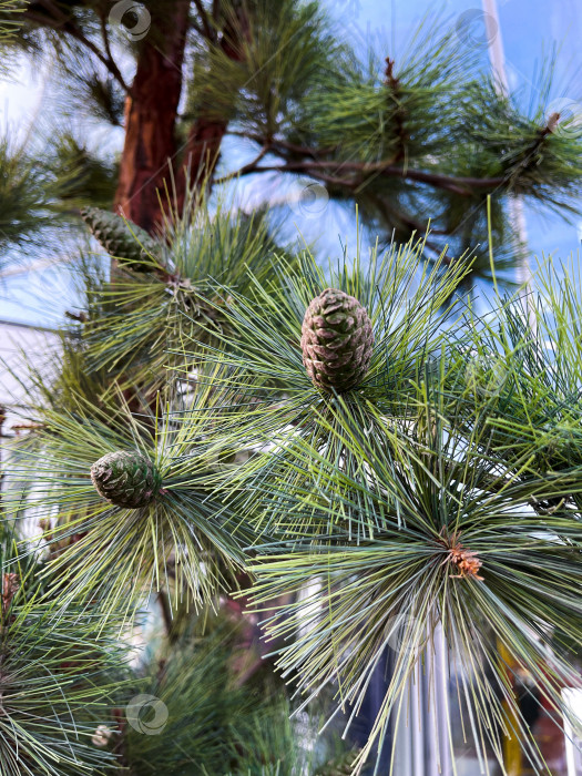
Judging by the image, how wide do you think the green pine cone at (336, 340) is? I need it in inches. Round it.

about 2 in

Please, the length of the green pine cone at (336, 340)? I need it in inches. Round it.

about 3 in

